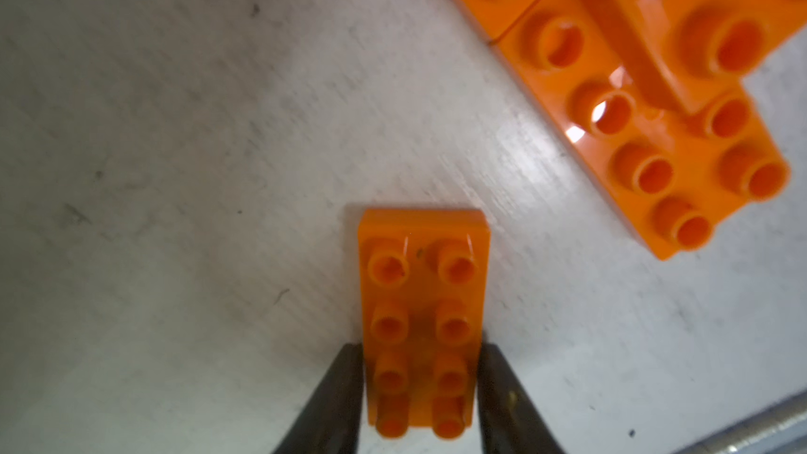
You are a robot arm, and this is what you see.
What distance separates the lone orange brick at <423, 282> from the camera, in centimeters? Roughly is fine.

8 cm

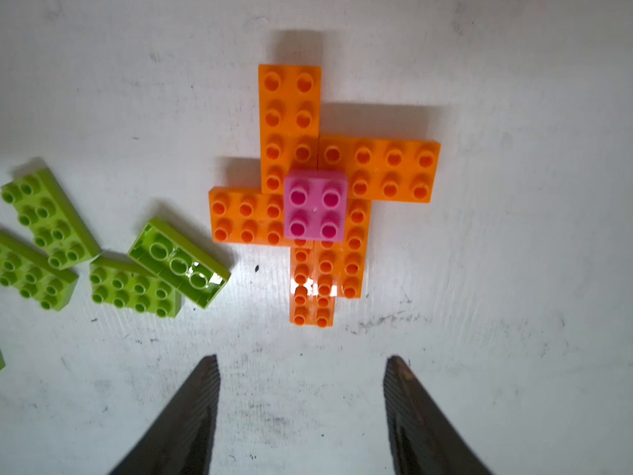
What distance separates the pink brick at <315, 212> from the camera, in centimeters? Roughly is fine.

15 cm

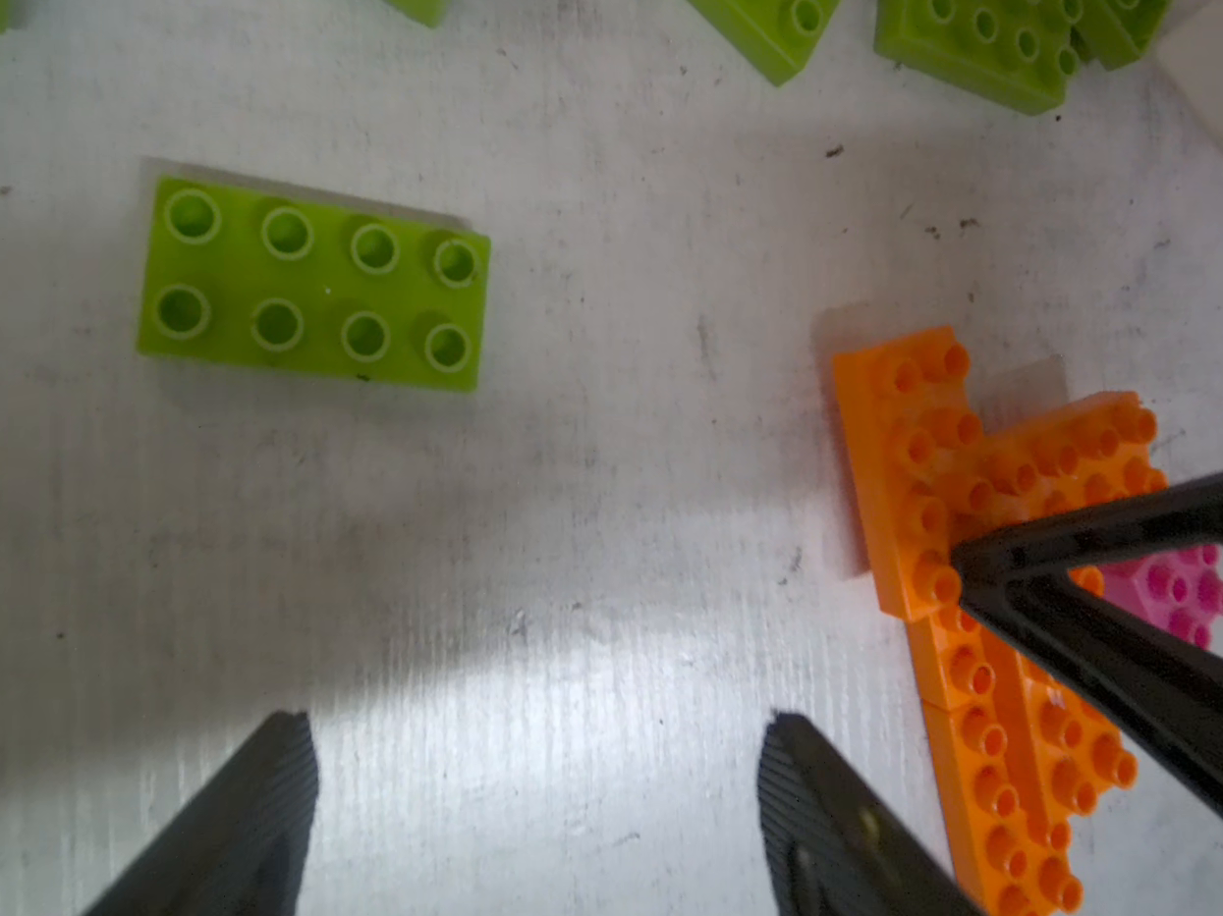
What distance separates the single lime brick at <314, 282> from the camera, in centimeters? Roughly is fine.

13 cm

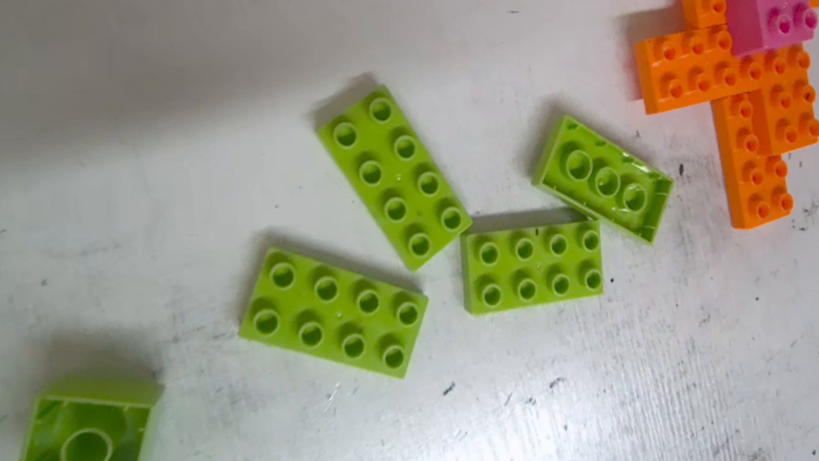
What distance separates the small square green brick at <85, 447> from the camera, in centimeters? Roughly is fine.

17 cm

